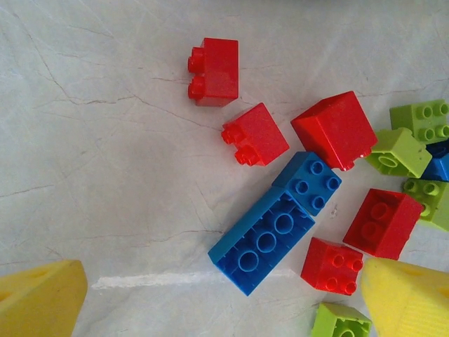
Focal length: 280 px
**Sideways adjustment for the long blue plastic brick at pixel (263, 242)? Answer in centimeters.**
2.7 cm right

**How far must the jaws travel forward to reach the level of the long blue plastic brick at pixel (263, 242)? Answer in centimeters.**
Around 6.9 cm

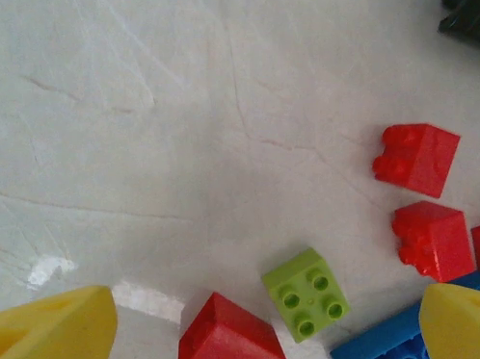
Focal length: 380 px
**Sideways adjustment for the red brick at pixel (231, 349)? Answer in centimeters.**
1.5 cm left

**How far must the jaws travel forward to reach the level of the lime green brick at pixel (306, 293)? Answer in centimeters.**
Around 6.6 cm

